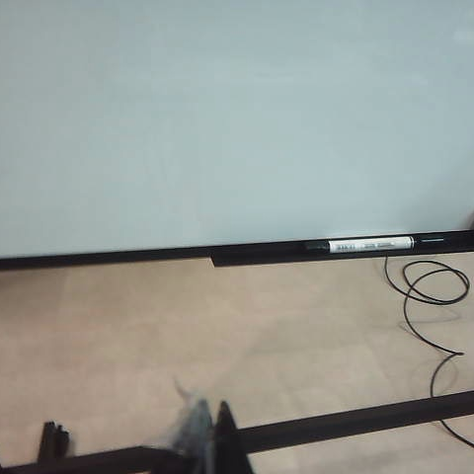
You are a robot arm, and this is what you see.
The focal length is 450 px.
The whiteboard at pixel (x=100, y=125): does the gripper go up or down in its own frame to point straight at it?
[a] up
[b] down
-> [b]
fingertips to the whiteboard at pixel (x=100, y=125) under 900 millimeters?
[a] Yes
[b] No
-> [a]
